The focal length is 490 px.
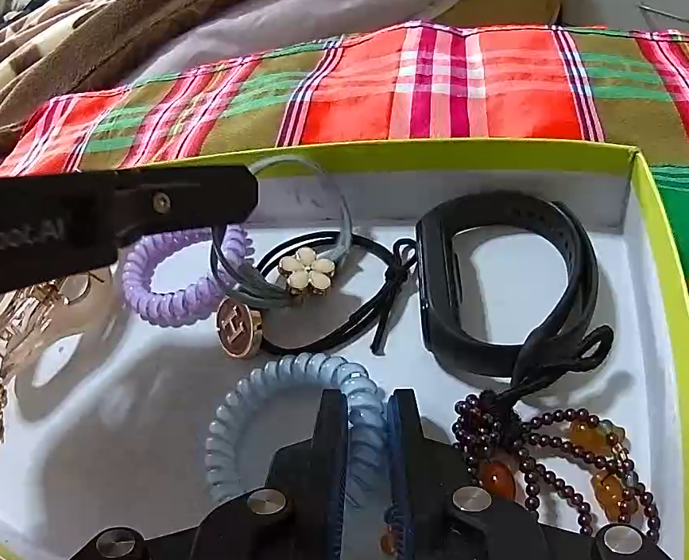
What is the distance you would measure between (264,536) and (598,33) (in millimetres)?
286

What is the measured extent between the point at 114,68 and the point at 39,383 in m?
0.388

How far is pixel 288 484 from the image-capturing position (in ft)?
0.282

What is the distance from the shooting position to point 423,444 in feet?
0.317

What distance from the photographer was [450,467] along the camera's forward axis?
90 mm

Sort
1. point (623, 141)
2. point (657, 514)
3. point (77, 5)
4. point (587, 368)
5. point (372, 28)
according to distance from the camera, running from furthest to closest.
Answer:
point (77, 5)
point (372, 28)
point (623, 141)
point (587, 368)
point (657, 514)

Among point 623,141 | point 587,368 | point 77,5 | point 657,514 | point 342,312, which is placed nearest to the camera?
point 657,514

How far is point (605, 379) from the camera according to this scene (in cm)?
12.0

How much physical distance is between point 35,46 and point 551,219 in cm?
87.9

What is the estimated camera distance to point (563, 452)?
0.362ft

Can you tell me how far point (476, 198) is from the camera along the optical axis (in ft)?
0.501

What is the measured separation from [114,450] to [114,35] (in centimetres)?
47.0

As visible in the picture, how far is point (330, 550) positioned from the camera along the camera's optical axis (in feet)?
0.234

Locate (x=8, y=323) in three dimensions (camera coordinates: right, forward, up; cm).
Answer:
(-12.9, 15.5, -1.6)

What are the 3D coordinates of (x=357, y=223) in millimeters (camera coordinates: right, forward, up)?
(5, 176, 20)

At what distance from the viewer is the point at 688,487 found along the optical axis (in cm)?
7.8

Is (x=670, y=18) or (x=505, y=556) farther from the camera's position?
(x=670, y=18)

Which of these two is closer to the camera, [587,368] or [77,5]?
[587,368]

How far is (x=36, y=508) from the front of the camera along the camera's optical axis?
0.134 metres

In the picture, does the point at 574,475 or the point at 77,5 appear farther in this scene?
the point at 77,5

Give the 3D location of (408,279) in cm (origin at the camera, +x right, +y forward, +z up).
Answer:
(2.0, 15.7, 0.0)

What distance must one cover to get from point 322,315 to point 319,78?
14.5 centimetres

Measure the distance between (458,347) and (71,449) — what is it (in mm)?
135
